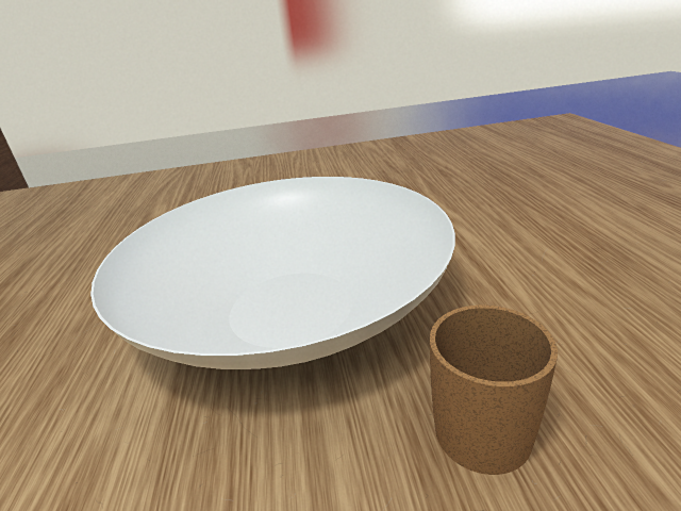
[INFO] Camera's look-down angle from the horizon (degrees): 29
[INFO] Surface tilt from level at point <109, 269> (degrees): 70
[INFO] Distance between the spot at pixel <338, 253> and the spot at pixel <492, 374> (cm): 18.4
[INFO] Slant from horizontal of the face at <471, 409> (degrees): 88
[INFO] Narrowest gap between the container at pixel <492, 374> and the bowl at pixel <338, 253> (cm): 1.8
